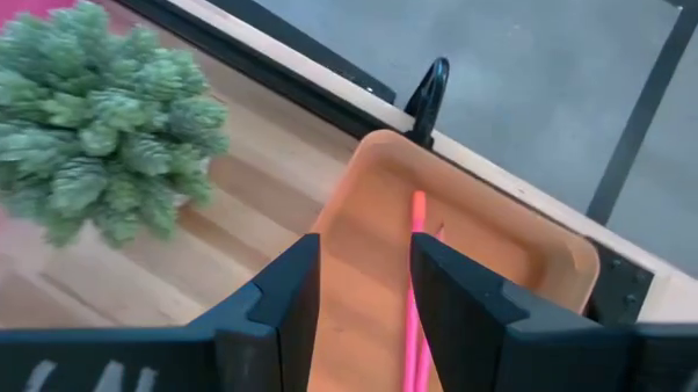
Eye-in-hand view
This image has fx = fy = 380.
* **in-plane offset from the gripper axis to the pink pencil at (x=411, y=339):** right 5.0 cm / down 16.5 cm
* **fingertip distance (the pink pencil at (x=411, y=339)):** 22.3 cm
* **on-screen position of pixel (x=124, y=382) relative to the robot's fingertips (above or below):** below
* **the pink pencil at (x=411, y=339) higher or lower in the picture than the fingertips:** lower
